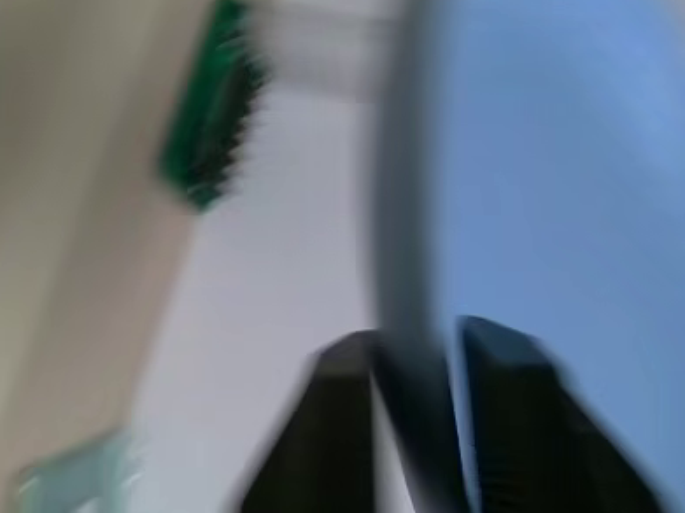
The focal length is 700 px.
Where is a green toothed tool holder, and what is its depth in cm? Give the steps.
Location: (214, 123)
Opposite edges: (183, 198), (251, 4)
Size in pixels = sqrt((251 - 183)^2 + (198 - 4)^2) = 206 px
Physical size: about 16.2 cm
Distance from the camera = focal length * physical size / size in pixels = 700 * 16.2 / 206 = 55.0 cm
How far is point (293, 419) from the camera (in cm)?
7.7
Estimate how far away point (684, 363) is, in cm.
18.2
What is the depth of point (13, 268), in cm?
36.2
